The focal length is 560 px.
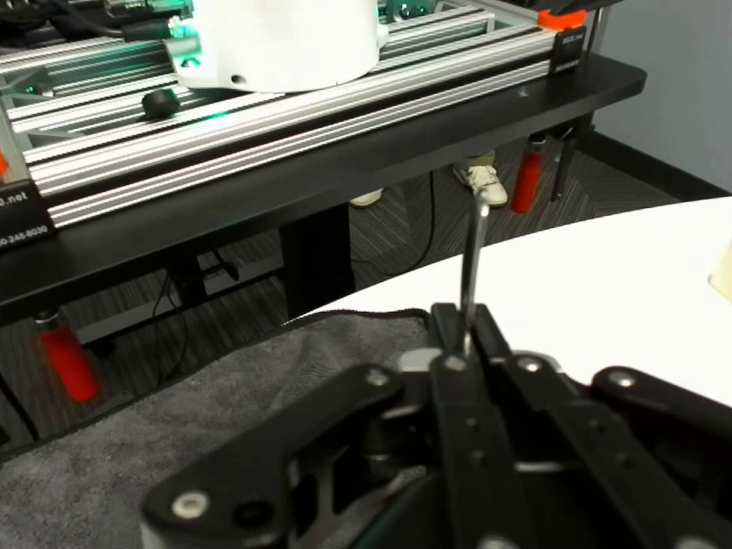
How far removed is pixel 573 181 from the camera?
6.423ft

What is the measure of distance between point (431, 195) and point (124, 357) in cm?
104.9

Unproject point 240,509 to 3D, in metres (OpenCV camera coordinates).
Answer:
(-0.019, 0.036, 0.085)

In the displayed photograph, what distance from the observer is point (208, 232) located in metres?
0.34

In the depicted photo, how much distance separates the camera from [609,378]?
0.397 feet

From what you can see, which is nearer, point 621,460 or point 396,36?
point 621,460

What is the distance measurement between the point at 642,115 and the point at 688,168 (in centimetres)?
22.8

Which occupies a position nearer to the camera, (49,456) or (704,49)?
(49,456)

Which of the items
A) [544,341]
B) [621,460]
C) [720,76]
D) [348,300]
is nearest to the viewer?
[621,460]

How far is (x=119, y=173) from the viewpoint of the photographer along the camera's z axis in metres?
0.34

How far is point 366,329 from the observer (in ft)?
1.28

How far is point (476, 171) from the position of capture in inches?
73.30

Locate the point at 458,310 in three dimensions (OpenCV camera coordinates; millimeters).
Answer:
(26, 10, 160)

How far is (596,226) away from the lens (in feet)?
1.64

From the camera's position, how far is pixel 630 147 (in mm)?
1932

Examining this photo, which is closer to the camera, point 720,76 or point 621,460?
point 621,460

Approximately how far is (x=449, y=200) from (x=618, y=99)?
1377mm

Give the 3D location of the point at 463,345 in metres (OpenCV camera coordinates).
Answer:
(0.024, 0.018, 0.140)

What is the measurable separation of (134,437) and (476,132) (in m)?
0.32

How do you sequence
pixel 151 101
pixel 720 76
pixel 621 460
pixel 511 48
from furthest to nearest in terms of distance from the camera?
pixel 720 76
pixel 511 48
pixel 151 101
pixel 621 460

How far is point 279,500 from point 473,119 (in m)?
0.41

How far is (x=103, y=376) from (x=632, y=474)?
139.0 cm

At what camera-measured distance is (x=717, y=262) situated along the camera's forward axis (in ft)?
1.50
